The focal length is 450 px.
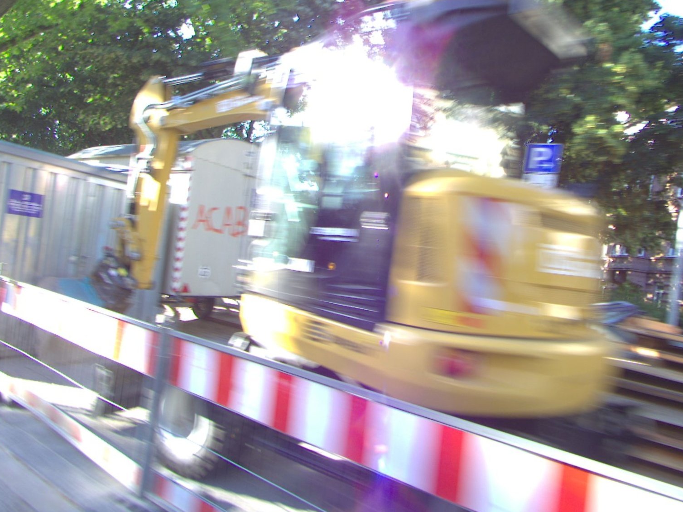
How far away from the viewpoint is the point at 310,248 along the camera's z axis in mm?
2542

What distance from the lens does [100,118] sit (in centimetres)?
1363

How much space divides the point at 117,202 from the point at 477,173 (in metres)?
5.12

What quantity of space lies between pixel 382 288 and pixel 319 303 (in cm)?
50

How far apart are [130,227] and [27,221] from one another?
3.79ft

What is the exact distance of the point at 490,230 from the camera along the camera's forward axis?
6.22ft

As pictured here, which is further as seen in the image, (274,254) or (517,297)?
(274,254)

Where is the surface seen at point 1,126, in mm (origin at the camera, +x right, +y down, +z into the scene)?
(-15003, -5536, 21256)

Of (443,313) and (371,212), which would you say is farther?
(371,212)

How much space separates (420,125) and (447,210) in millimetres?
441

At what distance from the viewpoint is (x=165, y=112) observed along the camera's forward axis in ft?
15.9

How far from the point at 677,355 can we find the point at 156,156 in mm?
5350

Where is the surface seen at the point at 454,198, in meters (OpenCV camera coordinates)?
(0.52, -0.25, 2.00)

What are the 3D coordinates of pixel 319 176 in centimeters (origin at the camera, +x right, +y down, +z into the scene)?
(-11, -43, 252)

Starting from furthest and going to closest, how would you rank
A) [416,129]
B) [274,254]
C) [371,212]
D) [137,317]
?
[137,317] → [274,254] → [371,212] → [416,129]

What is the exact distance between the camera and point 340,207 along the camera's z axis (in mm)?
2412

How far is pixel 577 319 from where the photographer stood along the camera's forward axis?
220 centimetres

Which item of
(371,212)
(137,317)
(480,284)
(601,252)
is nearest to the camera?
(480,284)

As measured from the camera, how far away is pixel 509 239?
1.96 meters

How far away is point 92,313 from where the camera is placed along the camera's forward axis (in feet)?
18.5

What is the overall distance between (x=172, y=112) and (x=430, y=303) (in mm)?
3881

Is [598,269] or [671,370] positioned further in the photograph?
[671,370]

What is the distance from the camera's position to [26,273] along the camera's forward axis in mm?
5142
